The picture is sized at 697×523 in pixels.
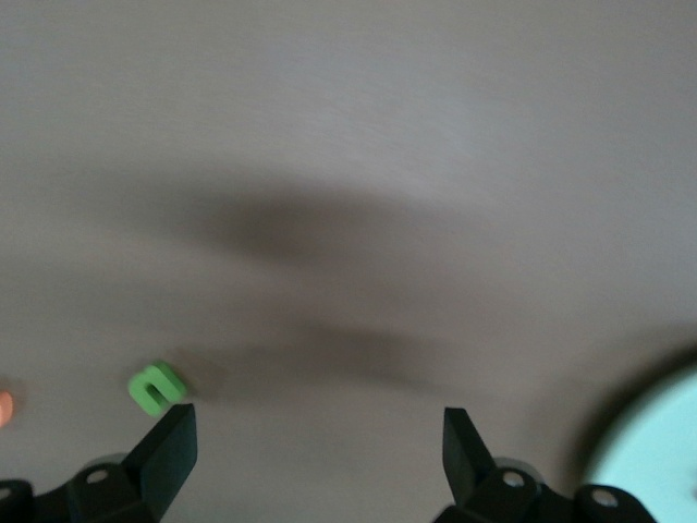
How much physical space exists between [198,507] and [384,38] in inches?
11.08

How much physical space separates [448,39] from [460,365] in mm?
168

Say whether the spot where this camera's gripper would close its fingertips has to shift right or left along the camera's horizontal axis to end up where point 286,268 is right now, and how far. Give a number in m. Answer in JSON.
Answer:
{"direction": "left", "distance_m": 0.023}

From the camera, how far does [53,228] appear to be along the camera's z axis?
0.216 meters

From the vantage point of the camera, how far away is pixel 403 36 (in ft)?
0.653

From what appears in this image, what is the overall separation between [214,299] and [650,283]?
0.235 m

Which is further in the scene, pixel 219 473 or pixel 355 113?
pixel 219 473

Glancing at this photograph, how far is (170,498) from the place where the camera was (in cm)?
12.8

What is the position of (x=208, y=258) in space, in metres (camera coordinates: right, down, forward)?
(-0.075, -0.002, 0.220)

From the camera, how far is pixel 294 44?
0.653 ft

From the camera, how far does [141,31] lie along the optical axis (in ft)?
0.647

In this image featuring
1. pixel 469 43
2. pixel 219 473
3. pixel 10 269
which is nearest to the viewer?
pixel 469 43

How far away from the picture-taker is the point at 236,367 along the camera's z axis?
23.3 cm

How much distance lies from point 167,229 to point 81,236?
0.149 ft

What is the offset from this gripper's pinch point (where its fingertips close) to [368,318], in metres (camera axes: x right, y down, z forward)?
(0.020, -0.030, 0.064)

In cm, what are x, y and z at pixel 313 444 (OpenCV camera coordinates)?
(-2.2, 10.5, 24.4)

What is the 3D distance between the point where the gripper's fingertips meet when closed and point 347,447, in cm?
9.4

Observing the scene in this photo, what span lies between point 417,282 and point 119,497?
0.161 meters

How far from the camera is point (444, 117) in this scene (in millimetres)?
207

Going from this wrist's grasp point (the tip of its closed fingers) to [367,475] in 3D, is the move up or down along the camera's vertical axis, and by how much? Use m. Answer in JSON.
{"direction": "down", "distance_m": 0.066}

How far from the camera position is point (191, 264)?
221 millimetres

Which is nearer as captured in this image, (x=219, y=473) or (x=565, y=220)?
(x=565, y=220)

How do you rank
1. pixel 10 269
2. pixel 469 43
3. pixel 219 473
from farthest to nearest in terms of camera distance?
pixel 219 473 > pixel 10 269 > pixel 469 43

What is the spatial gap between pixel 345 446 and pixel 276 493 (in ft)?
0.172

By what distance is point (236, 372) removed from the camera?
0.767 feet

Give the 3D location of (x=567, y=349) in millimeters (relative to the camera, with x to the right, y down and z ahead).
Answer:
(120, 48, 232)

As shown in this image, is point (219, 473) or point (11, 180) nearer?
point (11, 180)
